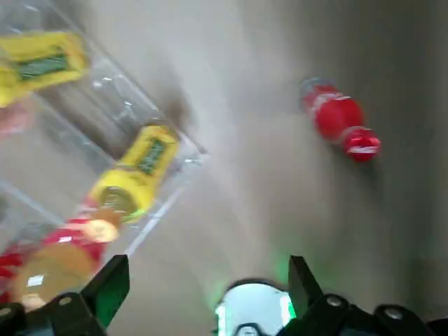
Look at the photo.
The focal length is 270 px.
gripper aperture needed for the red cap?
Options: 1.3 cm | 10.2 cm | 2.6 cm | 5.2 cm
2.6 cm
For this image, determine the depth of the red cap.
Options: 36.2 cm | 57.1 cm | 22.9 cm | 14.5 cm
22.9 cm
